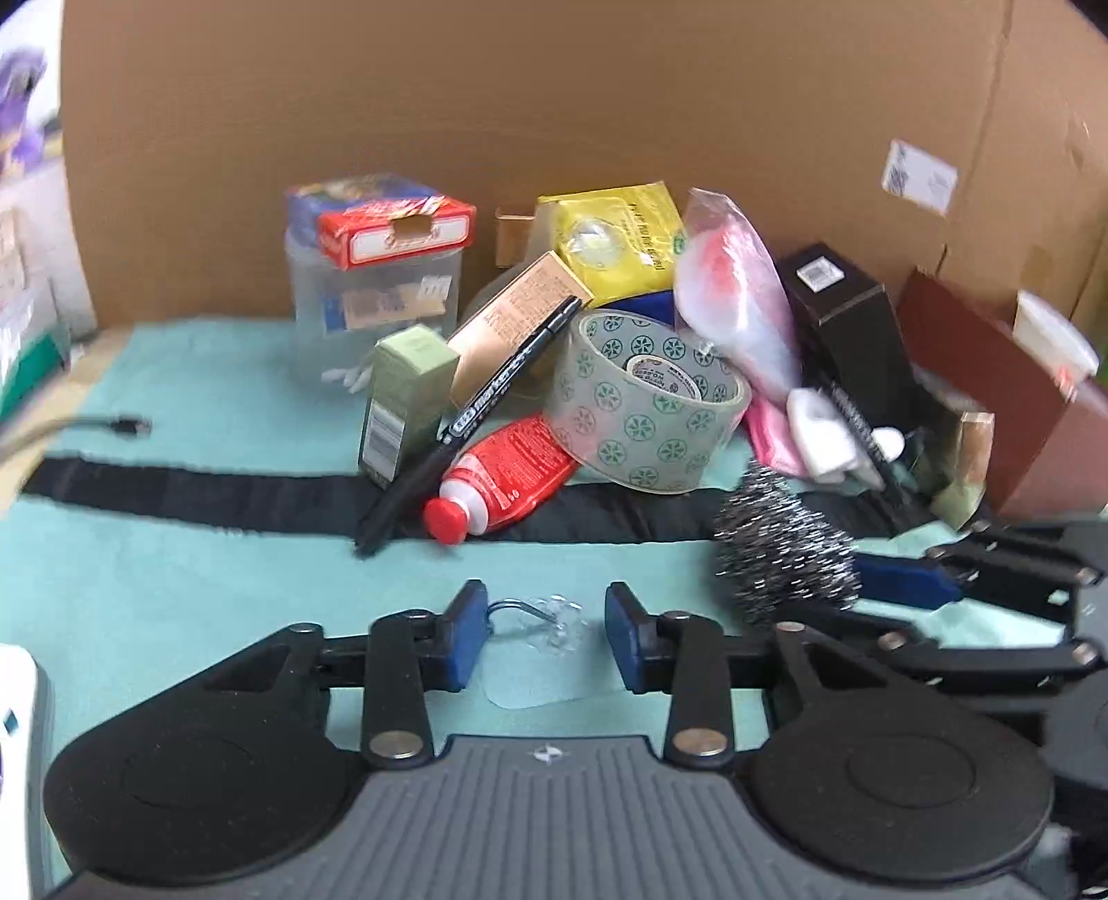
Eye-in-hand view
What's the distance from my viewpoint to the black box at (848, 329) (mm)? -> About 232 mm from the camera.
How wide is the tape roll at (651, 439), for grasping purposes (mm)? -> Close to 80 mm.
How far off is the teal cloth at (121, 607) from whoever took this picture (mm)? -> The teal cloth at (121, 607) sits about 136 mm away.
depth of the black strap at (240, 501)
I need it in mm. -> I'd estimate 186 mm.
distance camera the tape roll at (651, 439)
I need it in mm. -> Approximately 207 mm.
